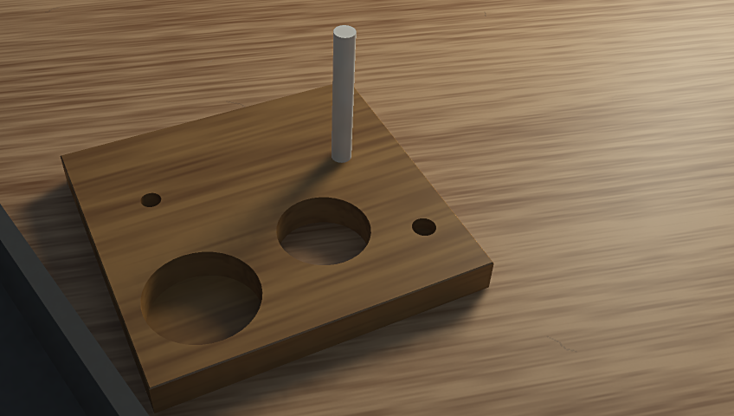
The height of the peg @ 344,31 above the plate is 0.06 m.
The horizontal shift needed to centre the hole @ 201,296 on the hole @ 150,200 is 0.06 m.
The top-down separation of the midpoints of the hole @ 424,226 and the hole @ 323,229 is 0.04 m.
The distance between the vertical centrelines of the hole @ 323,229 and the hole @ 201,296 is 0.06 m.
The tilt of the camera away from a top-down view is 46 degrees.
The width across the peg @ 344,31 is 0.01 m.
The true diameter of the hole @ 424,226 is 0.01 m.
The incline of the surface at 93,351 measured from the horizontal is 0 degrees.
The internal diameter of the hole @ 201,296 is 0.04 m.
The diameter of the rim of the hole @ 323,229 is 0.04 m.
